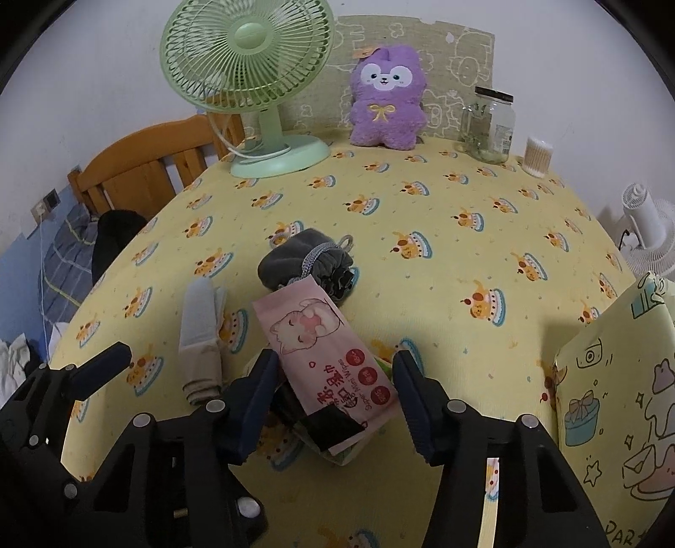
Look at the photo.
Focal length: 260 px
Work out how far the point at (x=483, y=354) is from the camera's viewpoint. 5.6 inches
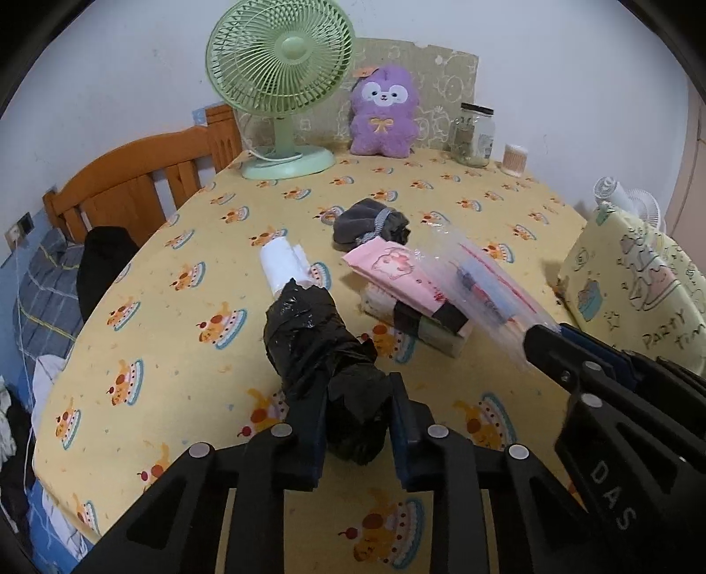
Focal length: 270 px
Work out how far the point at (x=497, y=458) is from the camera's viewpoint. 2.6 inches
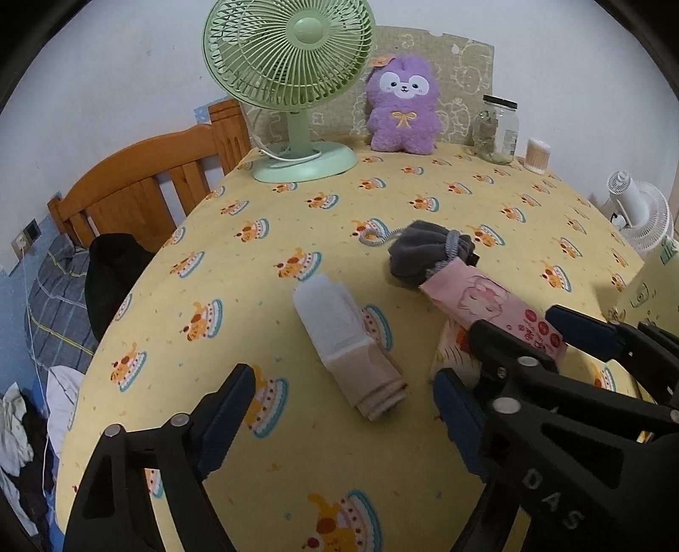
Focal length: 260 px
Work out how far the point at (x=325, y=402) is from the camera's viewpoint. 5.1 inches
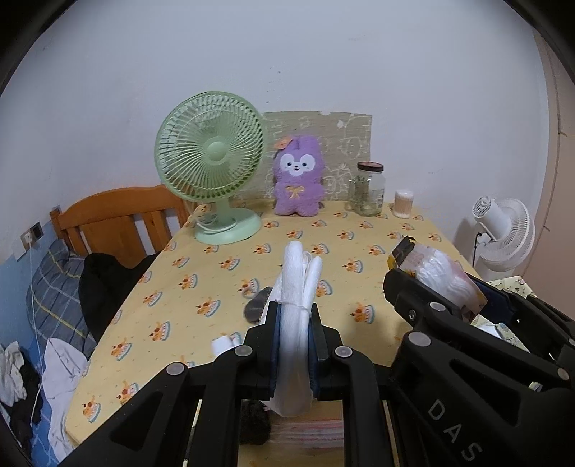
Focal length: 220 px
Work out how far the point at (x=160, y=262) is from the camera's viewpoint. 16.8 inches
